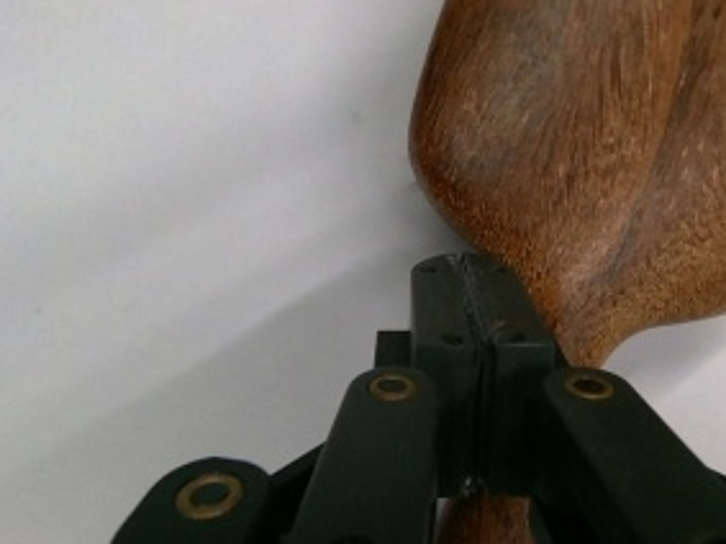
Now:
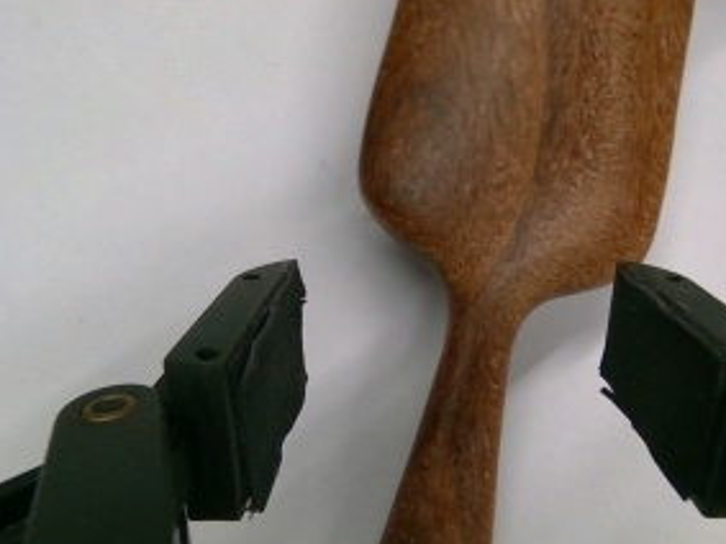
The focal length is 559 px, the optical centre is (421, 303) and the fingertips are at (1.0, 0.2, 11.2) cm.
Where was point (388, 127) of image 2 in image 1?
[459, 69]
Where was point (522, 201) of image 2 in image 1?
[634, 196]
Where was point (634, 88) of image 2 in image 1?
out of view
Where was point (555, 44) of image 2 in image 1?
out of view
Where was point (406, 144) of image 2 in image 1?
[481, 98]
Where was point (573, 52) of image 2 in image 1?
out of view
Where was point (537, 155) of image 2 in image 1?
[663, 133]
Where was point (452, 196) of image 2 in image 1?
[539, 179]
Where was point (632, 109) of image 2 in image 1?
out of view
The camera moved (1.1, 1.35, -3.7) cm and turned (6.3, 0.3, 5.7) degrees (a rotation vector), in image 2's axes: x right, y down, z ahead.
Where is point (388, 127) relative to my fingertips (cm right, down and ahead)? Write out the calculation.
In image 1: (459, 69)
Lens distortion: small
Without the rotation = (459, 69) rotated by (-6.3, -0.3, -5.7) degrees = (435, 136)
Shift in x = 435 - 388 = 47 px
Pixels from centre = 435 - 421 = 14 px
Depth = (focal length × move right - pixels from centre × move ahead) / shift = (559 × 1.1 - 14 × (-3.7)) / 47 = (614.9 - (-51.8)) / 47 = 666.7 / 47 = 14.2 cm
Right of the camera = (x - centre x) × depth / focal length = (388 - 421) × 14.2 / 559 = -0.8 cm
Down from the camera = (y - centre y) × depth / focal length = (127 - 303) × 14.2 / 559 = -4.5 cm
Offset = (right, down, depth) - fingertips = (-0.8, -4.5, 14.2) - (1.0, 0.2, 11.2) = (-1.8, -4.7, 3.0) cm
Between the fingers? no
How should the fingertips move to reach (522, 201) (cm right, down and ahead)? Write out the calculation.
In image 1: (634, 196)
Lens distortion: small
Without the rotation = (634, 196) rotated by (-6.3, -0.3, -5.7) degrees = (619, 239)
Shift in x = 619 - 522 = 97 px
Pixels from centre = 619 - 421 = 198 px
Depth = (focal length × move right - pixels from centre × move ahead) / shift = (559 × 1.1 - 198 × (-3.7)) / 97 = (614.9 - (-732.6)) / 97 = 1347.5 / 97 = 13.9 cm
Right of the camera = (x - centre x) × depth / focal length = (522 - 421) × 13.9 / 559 = 2.5 cm
Down from the camera = (y - centre y) × depth / focal length = (201 - 303) × 13.9 / 559 = -2.5 cm
Offset = (right, down, depth) - fingertips = (2.5, -2.5, 13.9) - (1.0, 0.2, 11.2) = (1.5, -2.7, 2.7) cm
Between the fingers? no
